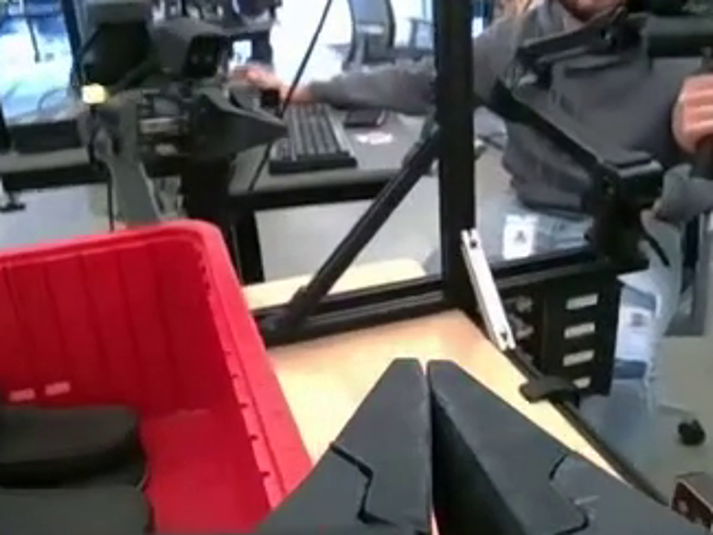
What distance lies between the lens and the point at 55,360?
662mm

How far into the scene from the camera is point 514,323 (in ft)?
3.176

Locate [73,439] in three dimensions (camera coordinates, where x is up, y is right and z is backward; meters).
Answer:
(-0.151, -0.249, -0.625)

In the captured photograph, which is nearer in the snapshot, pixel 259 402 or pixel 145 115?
pixel 259 402

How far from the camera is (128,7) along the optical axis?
2.036 ft

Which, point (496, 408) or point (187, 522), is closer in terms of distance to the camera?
point (496, 408)

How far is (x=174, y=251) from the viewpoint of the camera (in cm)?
65.6

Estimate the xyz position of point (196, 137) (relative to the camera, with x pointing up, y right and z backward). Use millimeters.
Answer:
(112, -137, -607)

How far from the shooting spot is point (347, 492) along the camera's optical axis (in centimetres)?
6.5

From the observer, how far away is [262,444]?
0.387 meters

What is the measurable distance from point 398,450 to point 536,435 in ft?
0.052

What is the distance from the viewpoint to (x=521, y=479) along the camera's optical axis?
0.224 feet

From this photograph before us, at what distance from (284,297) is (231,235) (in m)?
0.387

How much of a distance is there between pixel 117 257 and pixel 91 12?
216 millimetres

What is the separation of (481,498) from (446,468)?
0.51 inches

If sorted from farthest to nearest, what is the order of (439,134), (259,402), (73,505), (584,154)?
(584,154)
(439,134)
(73,505)
(259,402)

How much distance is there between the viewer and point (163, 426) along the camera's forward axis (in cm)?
69.3

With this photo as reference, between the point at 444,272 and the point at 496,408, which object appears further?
the point at 444,272

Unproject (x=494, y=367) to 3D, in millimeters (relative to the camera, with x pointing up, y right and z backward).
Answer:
(-109, 152, -781)

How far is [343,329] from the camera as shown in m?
0.881

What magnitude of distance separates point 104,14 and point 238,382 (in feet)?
1.208

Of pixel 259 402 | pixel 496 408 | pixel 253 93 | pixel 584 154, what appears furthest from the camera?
pixel 584 154
